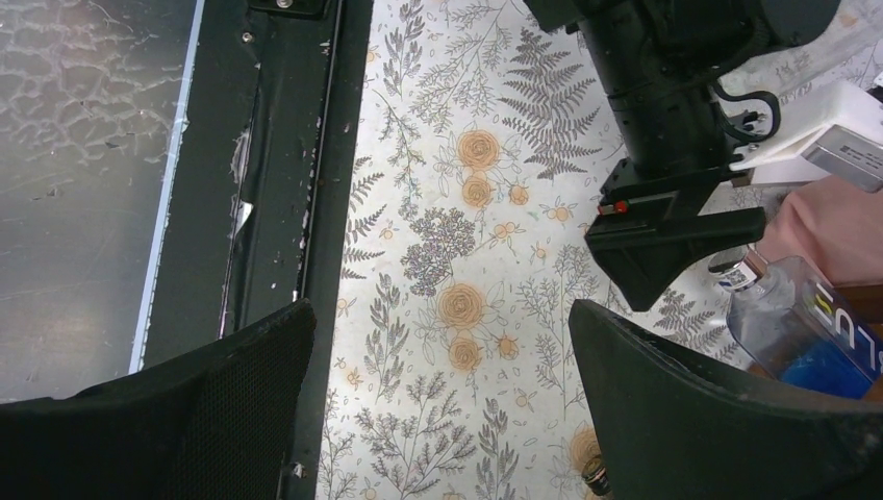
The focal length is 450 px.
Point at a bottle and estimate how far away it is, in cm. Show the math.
Location: (799, 330)
Endpoints: (754, 359), (828, 285)
Span in pixels = sqrt((828 - 754)^2 + (359 - 285)^2) = 105 px
Actual span: about 7.7 cm
Distance from the camera = focal length * actual span / span in pixels = 450 * 7.7 / 105 = 33.0 cm
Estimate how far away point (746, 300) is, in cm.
34.5
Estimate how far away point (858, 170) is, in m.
0.235
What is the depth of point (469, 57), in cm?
43.8
